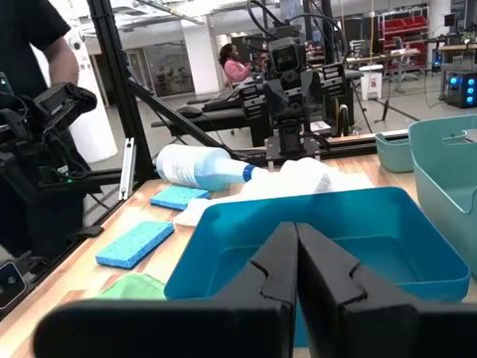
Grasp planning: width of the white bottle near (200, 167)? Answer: 8.0 centimetres
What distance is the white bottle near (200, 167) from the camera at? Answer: 63.0 centimetres
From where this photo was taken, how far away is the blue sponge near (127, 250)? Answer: 45.4 centimetres
